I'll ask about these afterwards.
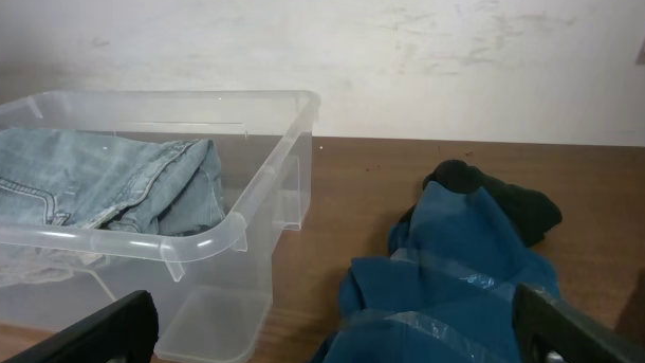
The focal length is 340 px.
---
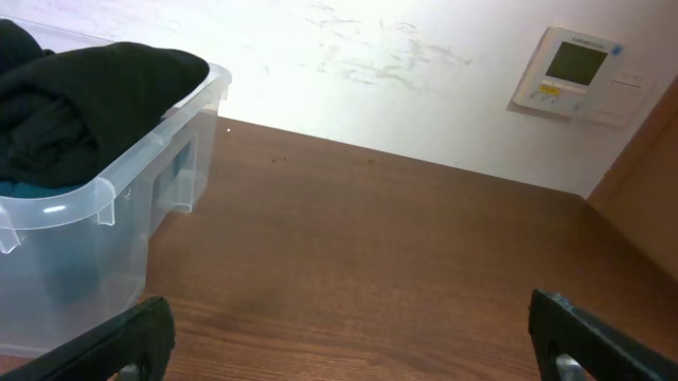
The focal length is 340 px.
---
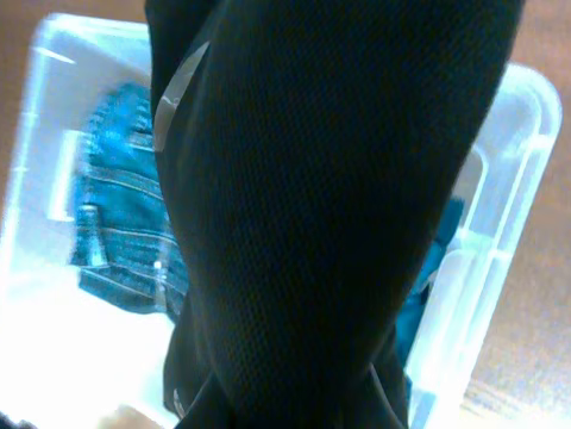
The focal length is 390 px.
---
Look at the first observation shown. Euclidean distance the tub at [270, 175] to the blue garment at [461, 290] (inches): 5.9
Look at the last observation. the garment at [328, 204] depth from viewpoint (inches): 2.7
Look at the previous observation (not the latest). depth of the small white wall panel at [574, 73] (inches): 21.6
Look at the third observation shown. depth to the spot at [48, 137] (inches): 13.5
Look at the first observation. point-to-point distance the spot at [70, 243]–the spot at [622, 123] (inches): 27.6
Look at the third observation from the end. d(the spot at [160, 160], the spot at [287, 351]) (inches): 8.2
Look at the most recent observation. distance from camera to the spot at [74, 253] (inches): 13.9
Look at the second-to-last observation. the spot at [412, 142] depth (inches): 24.5
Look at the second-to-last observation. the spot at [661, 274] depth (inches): 19.3
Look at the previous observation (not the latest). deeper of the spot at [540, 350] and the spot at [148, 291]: spot at [148, 291]
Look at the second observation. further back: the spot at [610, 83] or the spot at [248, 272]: spot at [610, 83]
